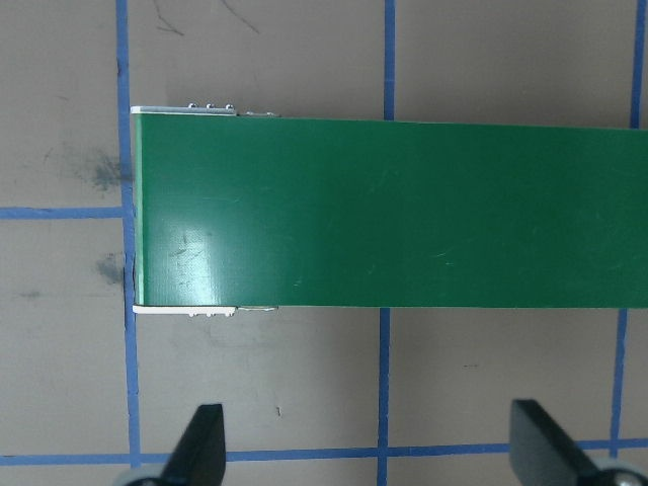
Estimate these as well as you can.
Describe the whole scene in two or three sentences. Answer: A long green panel with a smooth, slightly shiny surface, resembling a conveyor belt, runs from the left part of the view out past the right edge. Beneath it is a scuffed greyish-beige surface marked with a grid of blue lines. Two dark gripper fingers show at the bottom of the picture.
Estimate the camera's range to the belt at <395, 213>. I need it in inches. Answer: Approximately 14.9 inches.
What's the depth of pixel <270, 255> in this frame, in inches? Answer: Approximately 14.7 inches.
Can you tell me whether pixel <501, 236> or pixel <174, 315> is closer to the camera? Answer: Pixel <501, 236>.
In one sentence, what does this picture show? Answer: It shows a long green conveyor-like surface over a greyish-beige surface marked with blue lines, with two dark gripper fingers at the bottom edge.
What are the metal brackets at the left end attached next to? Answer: They are next to the long edges of the green panel.
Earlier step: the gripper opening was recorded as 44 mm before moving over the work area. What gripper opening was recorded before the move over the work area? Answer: The recorded gripper opening was 44 mm.
Pixel <48, 266> is less than 7 inches from camera, true? Answer: No.
